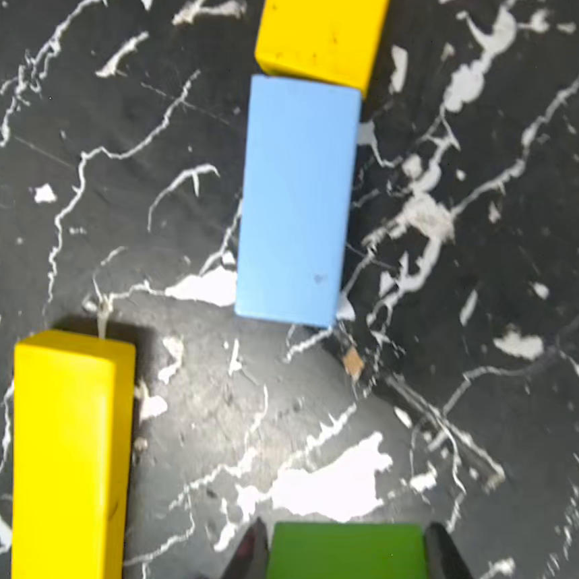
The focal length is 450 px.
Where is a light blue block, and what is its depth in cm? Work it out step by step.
Location: (301, 127)
Edges: (243, 195), (348, 207)
Size in the image = sqrt((348 - 243)^2 + (207 - 195)^2) = 106 px
True size ≈ 2.8 cm
Distance = focal length * true size / size in the image = 450 * 2.8 / 106 = 11.9 cm
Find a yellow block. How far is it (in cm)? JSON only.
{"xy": [72, 403], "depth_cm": 13.3}
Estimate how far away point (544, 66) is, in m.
0.13
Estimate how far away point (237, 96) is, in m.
0.13
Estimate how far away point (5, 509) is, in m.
0.16
